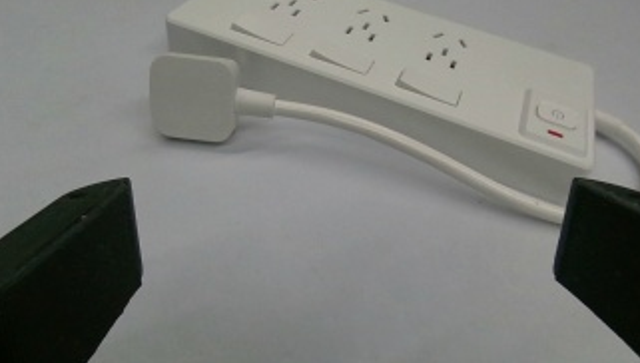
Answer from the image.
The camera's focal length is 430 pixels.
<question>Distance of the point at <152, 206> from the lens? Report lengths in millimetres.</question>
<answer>172 millimetres.</answer>
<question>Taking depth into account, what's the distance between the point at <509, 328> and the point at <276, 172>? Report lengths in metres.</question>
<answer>0.110 metres.</answer>
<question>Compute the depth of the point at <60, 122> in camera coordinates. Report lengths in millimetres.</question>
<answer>197 millimetres.</answer>
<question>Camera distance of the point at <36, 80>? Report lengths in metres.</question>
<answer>0.214 metres.</answer>
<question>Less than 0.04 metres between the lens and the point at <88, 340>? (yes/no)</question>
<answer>No.</answer>
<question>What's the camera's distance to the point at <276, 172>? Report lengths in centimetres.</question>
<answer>19.1 centimetres.</answer>
